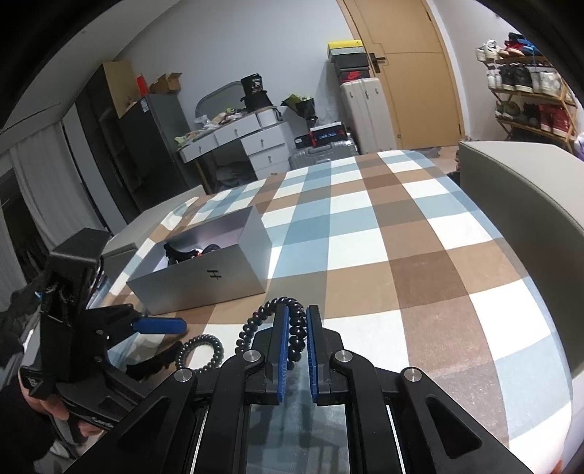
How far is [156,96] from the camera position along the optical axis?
4.697 feet

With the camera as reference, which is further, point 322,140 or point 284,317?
point 322,140

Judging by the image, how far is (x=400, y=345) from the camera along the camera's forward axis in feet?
0.46

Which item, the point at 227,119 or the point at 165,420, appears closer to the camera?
the point at 165,420

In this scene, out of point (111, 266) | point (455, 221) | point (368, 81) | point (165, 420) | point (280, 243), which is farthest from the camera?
point (368, 81)

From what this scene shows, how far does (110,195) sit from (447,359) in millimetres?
3289

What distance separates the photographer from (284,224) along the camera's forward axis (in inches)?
13.81

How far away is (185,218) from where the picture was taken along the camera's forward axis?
1.953 feet

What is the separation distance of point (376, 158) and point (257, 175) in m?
1.47

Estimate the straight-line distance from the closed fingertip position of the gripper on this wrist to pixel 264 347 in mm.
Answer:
45

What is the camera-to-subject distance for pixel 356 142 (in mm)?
1536

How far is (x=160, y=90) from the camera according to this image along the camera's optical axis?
5.055 feet

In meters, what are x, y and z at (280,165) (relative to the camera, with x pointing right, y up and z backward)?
(-0.138, 0.707, -1.713)

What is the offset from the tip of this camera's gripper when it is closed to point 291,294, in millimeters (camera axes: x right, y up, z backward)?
(-8, -4, -91)

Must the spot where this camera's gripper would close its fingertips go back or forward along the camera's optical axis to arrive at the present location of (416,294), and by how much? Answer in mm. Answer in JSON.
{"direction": "forward", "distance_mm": 41}

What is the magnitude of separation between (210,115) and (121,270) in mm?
1905

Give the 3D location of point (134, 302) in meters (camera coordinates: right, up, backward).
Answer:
(-0.288, -0.086, -0.314)

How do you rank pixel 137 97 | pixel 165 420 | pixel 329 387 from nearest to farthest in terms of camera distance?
pixel 165 420 < pixel 329 387 < pixel 137 97

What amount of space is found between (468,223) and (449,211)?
0.04 m

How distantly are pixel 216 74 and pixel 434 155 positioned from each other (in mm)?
2209

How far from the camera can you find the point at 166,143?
5.343 feet

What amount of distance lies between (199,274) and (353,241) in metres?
0.17

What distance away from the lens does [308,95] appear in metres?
1.69

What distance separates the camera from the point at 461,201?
248 mm

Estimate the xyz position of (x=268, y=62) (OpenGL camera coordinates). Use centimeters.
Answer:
(-27.3, 175.7, -150.9)

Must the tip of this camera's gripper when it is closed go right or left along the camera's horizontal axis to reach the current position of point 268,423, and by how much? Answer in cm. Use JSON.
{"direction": "left", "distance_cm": 2.2}

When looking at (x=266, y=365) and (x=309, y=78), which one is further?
(x=309, y=78)
